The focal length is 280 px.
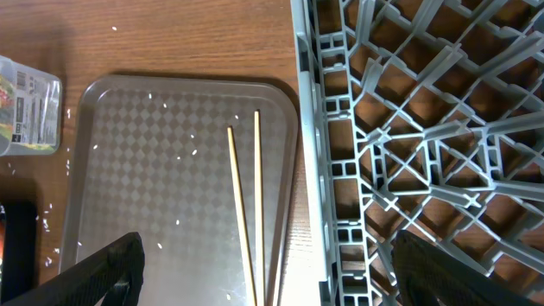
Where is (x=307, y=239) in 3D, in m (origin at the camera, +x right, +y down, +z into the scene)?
(0.039, 0.094, 0.305)

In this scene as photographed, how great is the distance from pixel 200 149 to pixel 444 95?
265mm

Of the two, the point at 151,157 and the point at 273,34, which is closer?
the point at 273,34

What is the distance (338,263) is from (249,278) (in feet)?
0.341

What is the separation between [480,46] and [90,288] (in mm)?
340

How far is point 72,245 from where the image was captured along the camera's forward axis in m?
0.380

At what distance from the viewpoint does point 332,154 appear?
0.982 ft

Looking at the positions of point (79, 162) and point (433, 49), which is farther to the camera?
point (79, 162)

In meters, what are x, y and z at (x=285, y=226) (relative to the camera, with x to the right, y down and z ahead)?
(0.015, 0.081, 0.309)

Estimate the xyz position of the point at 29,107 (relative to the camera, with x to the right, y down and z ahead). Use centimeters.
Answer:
(-30.7, -5.8, 35.0)

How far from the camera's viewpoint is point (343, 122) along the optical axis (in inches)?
11.66

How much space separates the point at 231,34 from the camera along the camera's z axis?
33.8cm

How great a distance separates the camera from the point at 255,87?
0.322 metres

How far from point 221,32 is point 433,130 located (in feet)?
0.855

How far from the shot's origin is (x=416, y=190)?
26.7 centimetres

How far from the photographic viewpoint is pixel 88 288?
66 mm

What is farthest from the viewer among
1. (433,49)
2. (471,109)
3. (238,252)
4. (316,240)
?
(238,252)

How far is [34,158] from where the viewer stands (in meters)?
0.407

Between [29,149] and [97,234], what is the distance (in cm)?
14.3

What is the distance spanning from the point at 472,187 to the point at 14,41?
0.639 metres

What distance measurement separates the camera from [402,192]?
0.271 m

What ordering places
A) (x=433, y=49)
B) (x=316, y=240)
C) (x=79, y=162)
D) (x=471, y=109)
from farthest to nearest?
(x=79, y=162) → (x=433, y=49) → (x=471, y=109) → (x=316, y=240)

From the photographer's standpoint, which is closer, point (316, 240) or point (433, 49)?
point (316, 240)
